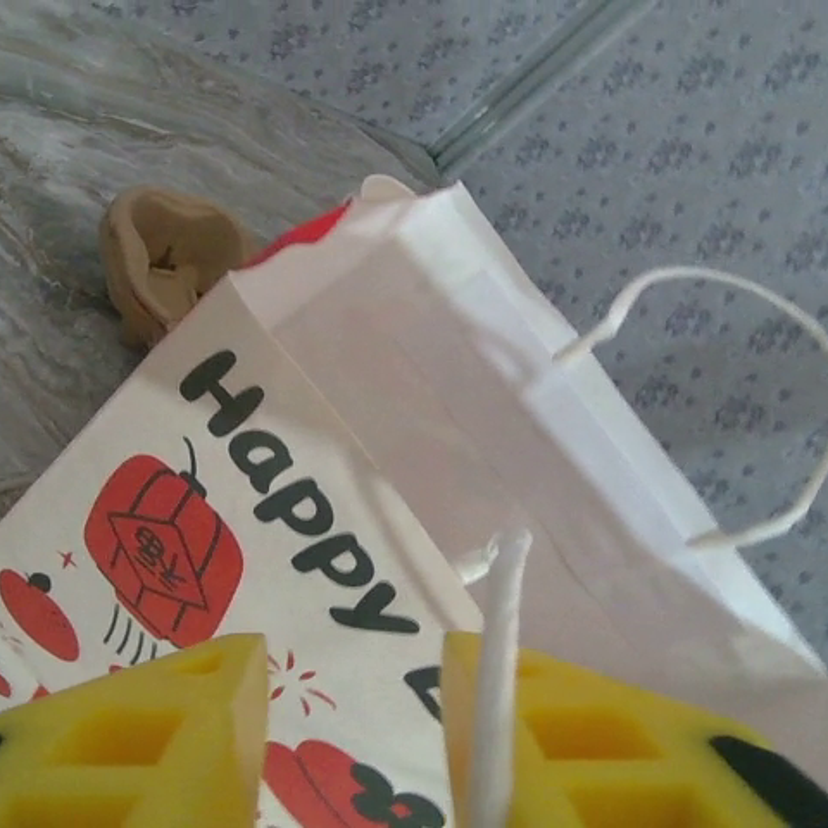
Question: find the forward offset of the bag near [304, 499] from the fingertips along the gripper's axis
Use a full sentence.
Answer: The forward offset of the bag near [304, 499] from the gripper's fingertips along the gripper's axis is 47mm.

